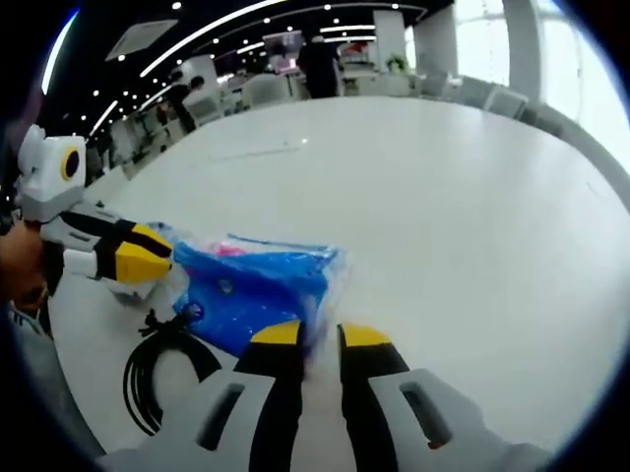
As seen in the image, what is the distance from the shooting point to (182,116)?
7.995 ft

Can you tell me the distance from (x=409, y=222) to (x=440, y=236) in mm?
34

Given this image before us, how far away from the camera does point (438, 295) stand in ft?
0.440

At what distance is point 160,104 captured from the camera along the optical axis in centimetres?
291.7

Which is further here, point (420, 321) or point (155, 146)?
point (155, 146)

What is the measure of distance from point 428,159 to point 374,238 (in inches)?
7.60

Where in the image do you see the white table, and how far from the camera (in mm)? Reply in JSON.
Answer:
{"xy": [472, 197], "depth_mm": 205}

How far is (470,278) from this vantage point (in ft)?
0.447

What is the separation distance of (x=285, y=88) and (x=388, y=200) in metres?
2.706

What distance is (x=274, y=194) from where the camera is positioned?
26.4 centimetres

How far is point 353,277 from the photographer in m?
0.160

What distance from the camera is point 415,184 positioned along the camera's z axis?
236 millimetres

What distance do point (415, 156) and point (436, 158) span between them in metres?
0.036

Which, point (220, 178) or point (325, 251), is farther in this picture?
point (220, 178)

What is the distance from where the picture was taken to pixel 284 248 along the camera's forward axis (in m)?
0.192

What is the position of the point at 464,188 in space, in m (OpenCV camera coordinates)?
(0.189, -0.057, 0.220)

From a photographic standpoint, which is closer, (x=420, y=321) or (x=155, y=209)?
(x=420, y=321)

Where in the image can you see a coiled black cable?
(157,369)

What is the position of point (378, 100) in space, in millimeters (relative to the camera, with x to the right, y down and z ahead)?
(226, -500, 658)
